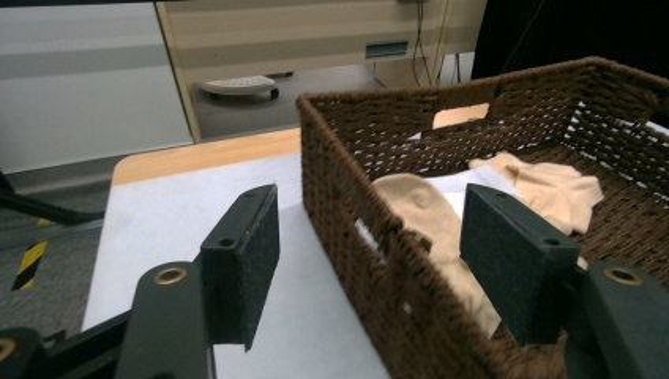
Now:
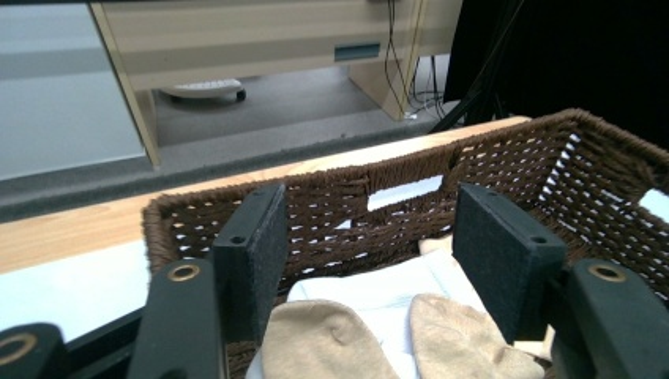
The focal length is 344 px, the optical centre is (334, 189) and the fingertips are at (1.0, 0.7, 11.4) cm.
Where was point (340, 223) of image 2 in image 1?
[413, 134]
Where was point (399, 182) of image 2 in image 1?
[458, 104]
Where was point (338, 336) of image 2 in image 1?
[420, 202]
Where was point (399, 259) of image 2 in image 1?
[453, 172]
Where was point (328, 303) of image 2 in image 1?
[413, 178]
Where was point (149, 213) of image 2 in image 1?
[303, 102]
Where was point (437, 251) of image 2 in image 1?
[483, 166]
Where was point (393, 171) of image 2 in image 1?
[454, 93]
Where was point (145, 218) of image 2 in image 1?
[301, 102]
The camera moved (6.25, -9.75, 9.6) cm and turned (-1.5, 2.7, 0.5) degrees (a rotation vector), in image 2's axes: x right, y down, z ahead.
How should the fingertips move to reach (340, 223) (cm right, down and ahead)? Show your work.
Match in image 1: (413, 134)
Lens distortion: small
With the camera's turn undone = (413, 134) rotated by (1.5, -2.7, -0.5) degrees = (396, 125)
Parallax in y = 125 - 223 = -98 px
Pixels from centre = 125 - 189 = -64 px
Depth = (focal length * move down - pixels from centre * move ahead) / parallax = (344 * (-9.75) - (-64) * 9.6) / (-98) = (-3354 - (-614.4)) / (-98) = -2739.6 / (-98) = 28.0 cm
Right of the camera = (x - centre x) * depth / focal length = (340 - 334) * 28.0 / 344 = 0.5 cm
Down from the camera = (y - centre y) * depth / focal length = (223 - 189) * 28.0 / 344 = 2.8 cm
From the fingertips = (right, down, depth) - fingertips = (0.5, 2.8, 28.0) - (1.0, 0.7, 11.4) = (-0.5, 2.1, 16.6) cm
Would closing now pinch that exact spot? no
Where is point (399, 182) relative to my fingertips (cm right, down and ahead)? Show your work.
Match in image 1: (458, 104)
Lens distortion: small
With the camera's turn undone = (458, 104) rotated by (1.5, -2.7, -0.5) degrees = (440, 95)
Parallax in y = 95 - 182 = -87 px
Pixels from centre = 95 - 189 = -94 px
Depth = (focal length * move down - pixels from centre * move ahead) / parallax = (344 * (-9.75) - (-94) * 9.6) / (-87) = (-3354 - (-902.4)) / (-87) = -2451.6 / (-87) = 28.2 cm
Right of the camera = (x - centre x) * depth / focal length = (399 - 334) * 28.2 / 344 = 5.3 cm
Down from the camera = (y - centre y) * depth / focal length = (182 - 189) * 28.2 / 344 = -0.6 cm
From the fingertips = (right, down, depth) - fingertips = (5.3, -0.6, 28.2) - (1.0, 0.7, 11.4) = (4.3, -1.3, 16.8) cm
Would closing now pinch that exact spot? no
